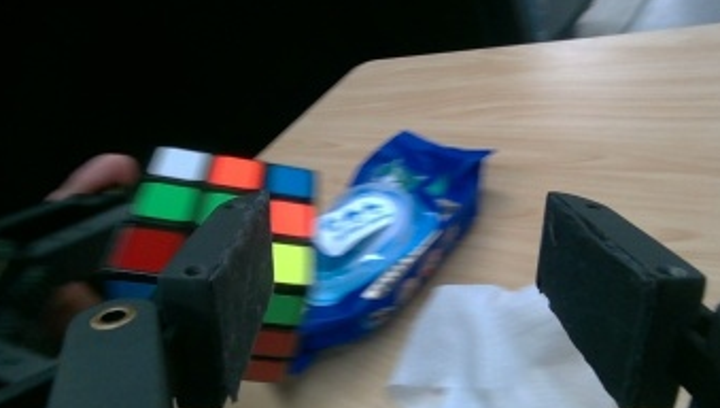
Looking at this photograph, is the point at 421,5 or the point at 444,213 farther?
the point at 421,5

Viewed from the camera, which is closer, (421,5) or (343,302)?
(343,302)

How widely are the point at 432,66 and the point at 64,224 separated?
469mm

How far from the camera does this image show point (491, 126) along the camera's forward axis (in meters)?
0.417

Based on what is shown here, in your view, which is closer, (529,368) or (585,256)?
(585,256)

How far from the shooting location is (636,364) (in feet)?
0.227

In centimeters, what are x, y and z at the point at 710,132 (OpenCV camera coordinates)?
(23.4, -4.7, 30.0)

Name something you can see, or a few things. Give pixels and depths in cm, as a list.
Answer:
- tissue (493, 372): 24.0 cm

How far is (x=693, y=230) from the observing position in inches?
10.01

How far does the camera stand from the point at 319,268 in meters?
0.312

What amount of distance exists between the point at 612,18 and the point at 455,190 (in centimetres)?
181.7

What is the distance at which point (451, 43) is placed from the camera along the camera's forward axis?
1.382m

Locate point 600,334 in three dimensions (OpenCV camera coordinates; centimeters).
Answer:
(4.1, 2.2, 7.7)

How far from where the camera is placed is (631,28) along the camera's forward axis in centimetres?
161.2

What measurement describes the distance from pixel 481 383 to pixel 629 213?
0.142 metres

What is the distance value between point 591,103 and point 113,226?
36.3 centimetres

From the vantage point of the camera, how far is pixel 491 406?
23.3 centimetres

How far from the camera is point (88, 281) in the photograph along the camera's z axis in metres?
0.198
